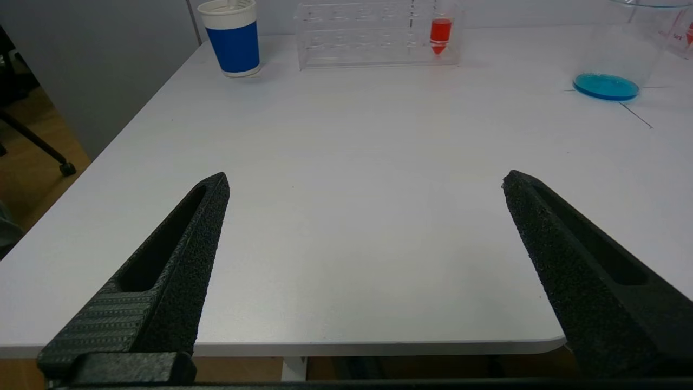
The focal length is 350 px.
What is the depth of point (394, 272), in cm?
24.7
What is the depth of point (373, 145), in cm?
36.3
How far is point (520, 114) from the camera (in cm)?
39.5
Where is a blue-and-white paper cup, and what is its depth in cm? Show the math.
Pixel: (229, 18)
Endpoints: (210, 39), (257, 36)
Size in pixels = sqrt((257 - 210)**2 + (39 - 36)**2) = 47 px
Actual size ~ 6.5 cm
Depth = focal length * actual size / size in pixels = 350 * 6.5 / 47 = 48.4 cm
